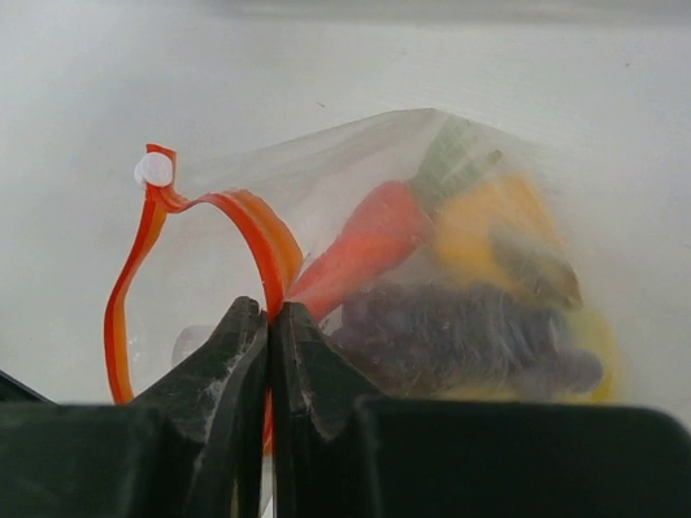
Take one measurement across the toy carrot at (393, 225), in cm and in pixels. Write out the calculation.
Physical size ≈ 4.9 cm
Edge pixels: (365, 197), (416, 248)
Size in the image = √((416 − 365)² + (248 − 197)²) = 72 px
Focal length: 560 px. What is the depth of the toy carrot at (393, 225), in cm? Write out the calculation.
Distance from the camera = focal length × physical size / size in the image = 560 × 4.9 / 72 = 38.1 cm
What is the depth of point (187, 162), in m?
0.472
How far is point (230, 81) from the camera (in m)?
0.477
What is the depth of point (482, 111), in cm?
39.5
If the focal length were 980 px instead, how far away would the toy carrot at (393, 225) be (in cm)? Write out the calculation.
Distance from the camera = focal length × physical size / size in the image = 980 × 4.9 / 72 = 66.7 cm
